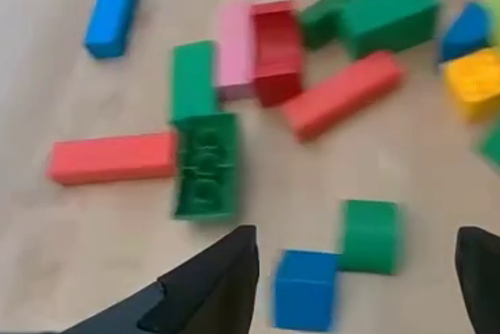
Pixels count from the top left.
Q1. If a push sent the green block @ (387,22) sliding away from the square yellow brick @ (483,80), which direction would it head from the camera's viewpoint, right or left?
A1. left

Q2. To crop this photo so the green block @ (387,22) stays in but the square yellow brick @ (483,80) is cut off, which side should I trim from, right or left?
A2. right

